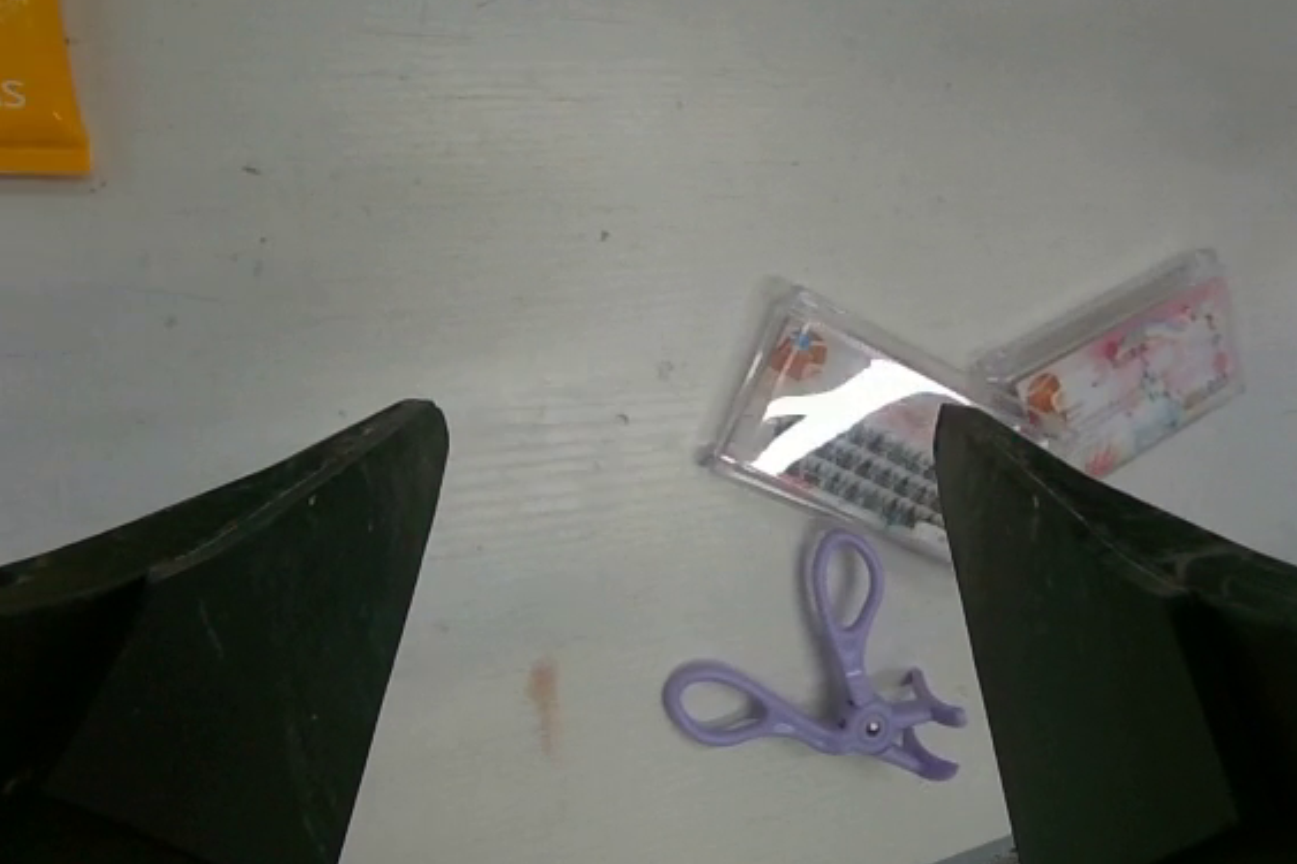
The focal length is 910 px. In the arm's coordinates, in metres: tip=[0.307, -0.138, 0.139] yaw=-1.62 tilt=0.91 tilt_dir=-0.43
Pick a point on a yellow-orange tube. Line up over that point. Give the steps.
Yellow-orange tube: at (40, 134)
Spot straight below the gripper: (519, 355)
Offset right in the image ≈ -0.110 m
Offset up in the image ≈ 0.056 m
Image right, in the arm's axes = (cos(yaw), sin(yaw)) = (cos(-1.62), sin(-1.62)) = (-0.049, -0.999)
Image up, in the arm's axes = (-sin(yaw), cos(yaw)) = (0.999, -0.049)
Move = offset right · image right + offset up · image up = -0.110 · (-0.049, -0.999) + 0.056 · (0.999, -0.049) = (0.061, 0.107) m
Goal = tip + move = (0.307, -0.138) + (0.061, 0.107) = (0.368, -0.031) m
Distance to move = √(0.061² + 0.107²) = 0.123 m
Lined up to begin with (within 0.02 m)? 0.123 ≥ 0.02, so no
